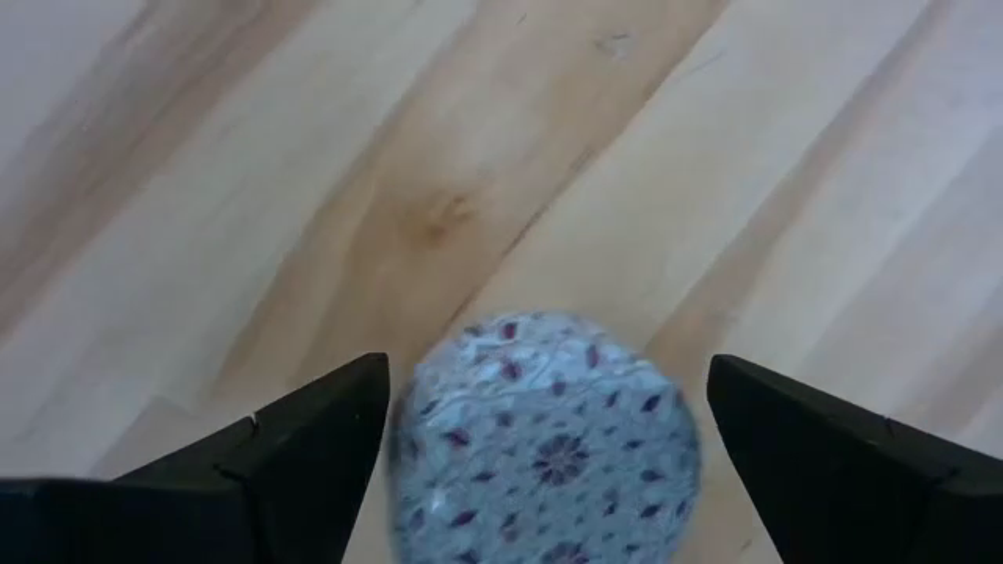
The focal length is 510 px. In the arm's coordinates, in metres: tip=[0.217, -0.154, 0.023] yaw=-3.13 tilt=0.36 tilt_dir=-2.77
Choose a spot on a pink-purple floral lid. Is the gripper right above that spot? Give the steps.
Pink-purple floral lid: at (544, 453)
Going straight down, the gripper lands at: (552, 375)
Offset right in the image: about -0.009 m
Offset up in the image: about -0.007 m
Image right, in the arm's axes = (cos(yaw), sin(yaw)) = (cos(-3.13), sin(-3.13)) = (-1.000, -0.012)
Image up, in the arm's axes = (-sin(yaw), cos(yaw)) = (0.012, -1.000)
Move = offset right * image right + offset up * image up = -0.009 * (-1.000, -0.012) + (-0.007) * (0.012, -1.000) = (0.009, 0.007) m
Target = tip + move = (0.217, -0.154) + (0.009, 0.007) = (0.226, -0.147) m
Length of the move = sqrt(0.009^2 + 0.007^2) = 0.011 m
Lined up (within 0.02 m)? 0.011 < 0.02, so yes
